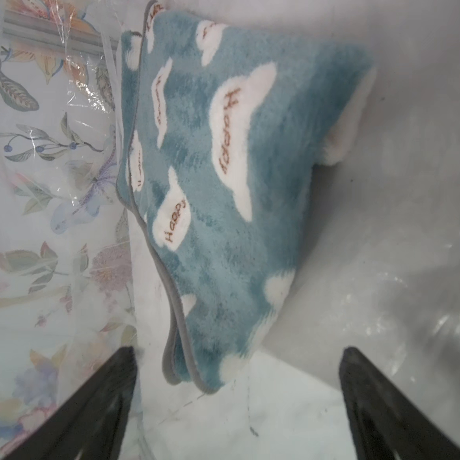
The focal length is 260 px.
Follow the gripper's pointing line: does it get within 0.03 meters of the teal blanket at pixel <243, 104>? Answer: No
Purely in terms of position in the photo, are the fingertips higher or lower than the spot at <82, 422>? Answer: Higher
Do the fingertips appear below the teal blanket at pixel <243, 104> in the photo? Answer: Yes
